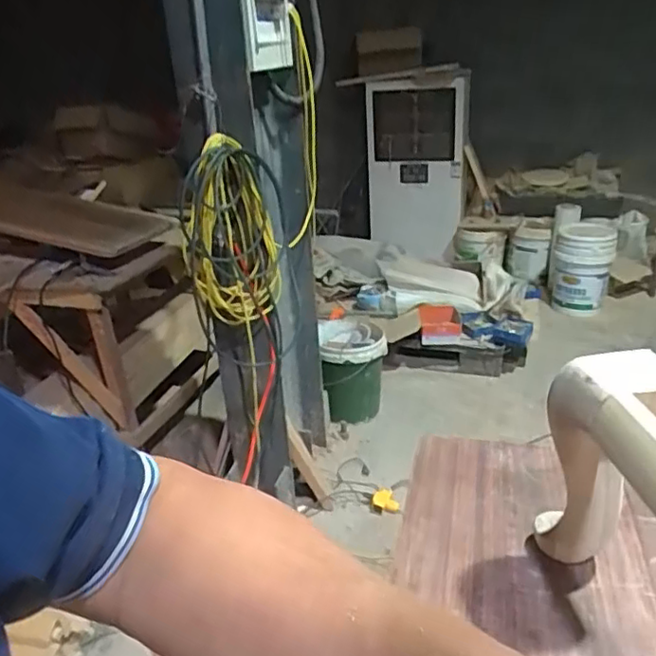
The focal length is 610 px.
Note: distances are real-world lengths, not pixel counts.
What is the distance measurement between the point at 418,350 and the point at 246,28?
5.997 feet

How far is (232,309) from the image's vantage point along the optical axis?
5.420ft

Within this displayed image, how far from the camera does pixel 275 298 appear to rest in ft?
5.478

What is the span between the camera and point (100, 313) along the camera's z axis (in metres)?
2.059

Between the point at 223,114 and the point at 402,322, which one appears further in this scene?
the point at 402,322

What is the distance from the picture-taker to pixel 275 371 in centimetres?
171.4

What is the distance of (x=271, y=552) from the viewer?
27.8cm

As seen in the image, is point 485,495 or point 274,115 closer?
point 485,495

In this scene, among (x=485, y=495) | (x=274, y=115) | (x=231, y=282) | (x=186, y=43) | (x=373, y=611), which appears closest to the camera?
(x=373, y=611)

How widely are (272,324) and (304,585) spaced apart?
1424mm

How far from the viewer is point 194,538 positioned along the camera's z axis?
30.4 centimetres

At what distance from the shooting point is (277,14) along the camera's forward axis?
1596 millimetres

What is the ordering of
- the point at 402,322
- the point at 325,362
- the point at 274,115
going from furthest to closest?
the point at 402,322
the point at 325,362
the point at 274,115

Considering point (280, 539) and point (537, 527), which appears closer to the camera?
point (280, 539)

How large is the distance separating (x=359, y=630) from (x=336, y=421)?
2.308 metres

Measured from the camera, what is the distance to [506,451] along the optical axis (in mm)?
1064

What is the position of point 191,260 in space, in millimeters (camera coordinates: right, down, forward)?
(-357, -177, 1589)

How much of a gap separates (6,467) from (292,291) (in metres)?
1.859

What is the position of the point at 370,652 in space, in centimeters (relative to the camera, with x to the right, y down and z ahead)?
(1.5, 11.7, 22.0)

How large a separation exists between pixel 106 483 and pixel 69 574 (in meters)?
0.044

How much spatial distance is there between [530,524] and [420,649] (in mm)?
735

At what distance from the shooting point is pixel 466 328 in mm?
2912

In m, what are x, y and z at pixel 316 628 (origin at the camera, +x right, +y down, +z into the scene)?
(-0.005, 0.117, 0.239)
